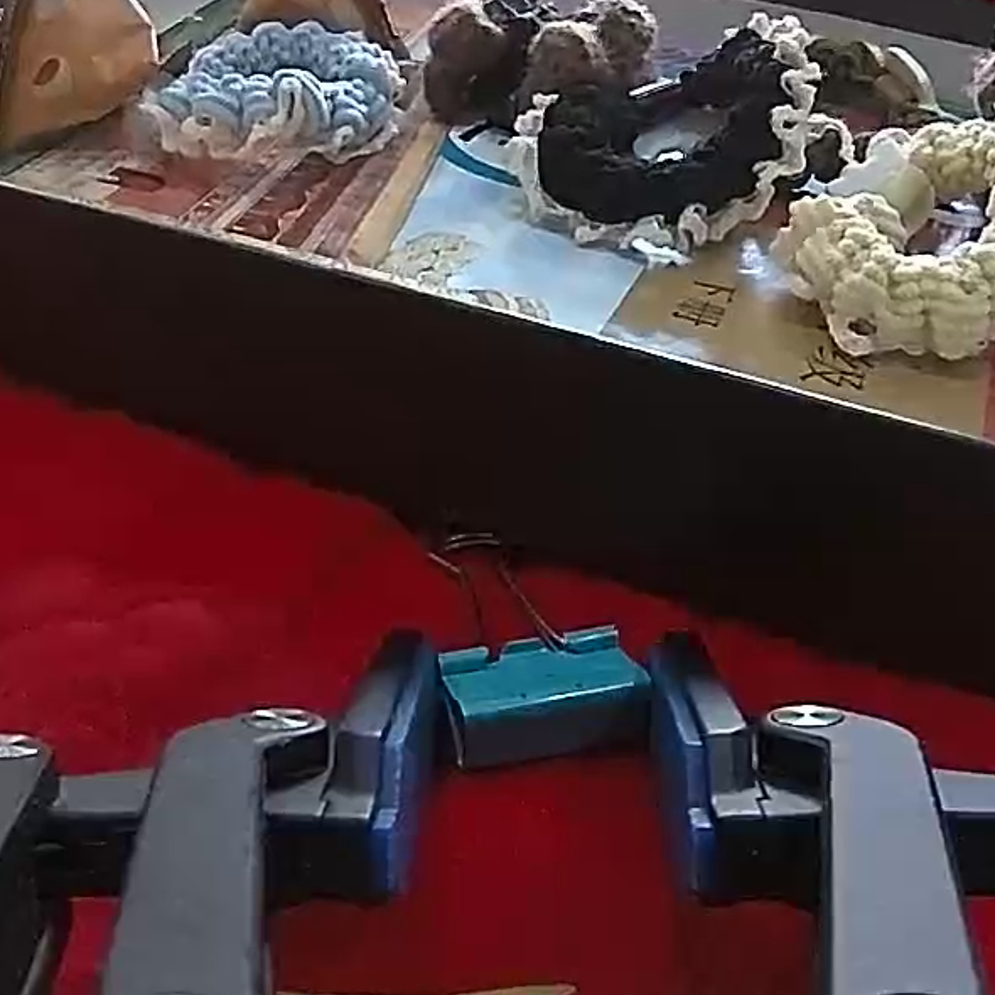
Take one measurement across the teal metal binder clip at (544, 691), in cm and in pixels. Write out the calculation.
Real span ~ 1.5 cm
Endpoints: (537, 639), (554, 758)
Apparent span = sqrt((554 - 537)**2 + (758 - 639)**2) = 120 px
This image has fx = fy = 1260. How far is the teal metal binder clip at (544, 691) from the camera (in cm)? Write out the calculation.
Depth = focal length * real span / apparent span = 1260 * 1.5 / 120 = 15.8 cm
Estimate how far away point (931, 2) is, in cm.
33.3
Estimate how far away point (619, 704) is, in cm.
14.4
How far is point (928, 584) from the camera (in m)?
0.164
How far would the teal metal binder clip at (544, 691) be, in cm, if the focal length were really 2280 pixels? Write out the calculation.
Depth = focal length * real span / apparent span = 2280 * 1.5 / 120 = 28.5 cm
